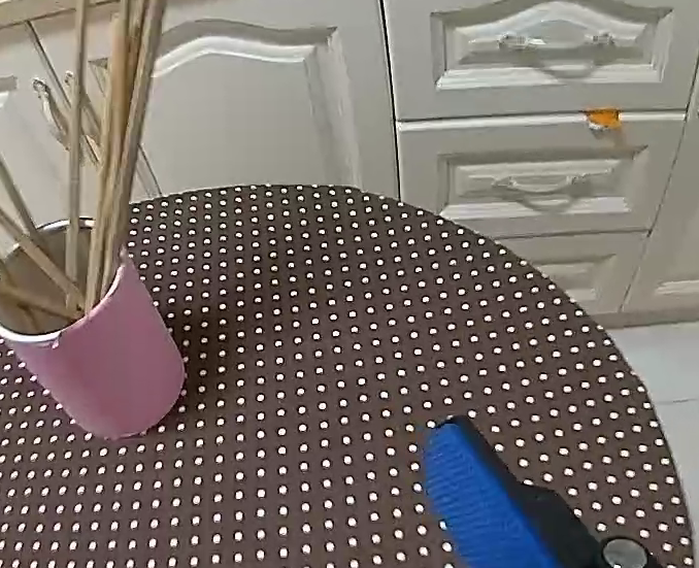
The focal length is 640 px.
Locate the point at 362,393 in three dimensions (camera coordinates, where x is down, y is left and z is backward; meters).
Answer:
(0.061, -0.009, -0.357)

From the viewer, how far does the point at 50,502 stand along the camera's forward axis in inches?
12.63

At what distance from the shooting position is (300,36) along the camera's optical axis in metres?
0.653

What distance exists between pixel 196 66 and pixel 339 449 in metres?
0.507

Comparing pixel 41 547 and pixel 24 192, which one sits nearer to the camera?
pixel 41 547

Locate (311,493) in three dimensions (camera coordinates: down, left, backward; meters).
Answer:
(0.109, 0.016, -0.322)

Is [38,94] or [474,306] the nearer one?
[474,306]

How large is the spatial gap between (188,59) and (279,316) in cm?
41.1

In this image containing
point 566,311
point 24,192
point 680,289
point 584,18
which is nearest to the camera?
point 566,311

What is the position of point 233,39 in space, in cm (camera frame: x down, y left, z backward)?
(-26.7, 11.8, -65.2)

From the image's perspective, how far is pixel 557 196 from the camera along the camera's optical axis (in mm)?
849

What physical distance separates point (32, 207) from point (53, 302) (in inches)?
25.45

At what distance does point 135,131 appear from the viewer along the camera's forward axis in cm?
27.9

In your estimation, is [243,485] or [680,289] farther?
[680,289]

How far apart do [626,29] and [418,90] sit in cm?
26.3

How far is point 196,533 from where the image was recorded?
1.018ft

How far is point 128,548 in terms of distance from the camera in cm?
30.4

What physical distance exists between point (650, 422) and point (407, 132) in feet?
1.696

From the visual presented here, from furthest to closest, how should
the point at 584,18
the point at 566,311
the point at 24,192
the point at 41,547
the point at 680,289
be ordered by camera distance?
the point at 680,289 > the point at 24,192 > the point at 584,18 > the point at 566,311 > the point at 41,547

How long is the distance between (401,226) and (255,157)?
41.4 cm

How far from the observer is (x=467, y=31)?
0.651 m

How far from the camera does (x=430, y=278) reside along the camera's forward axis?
1.316 ft

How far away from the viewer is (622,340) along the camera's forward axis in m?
1.127
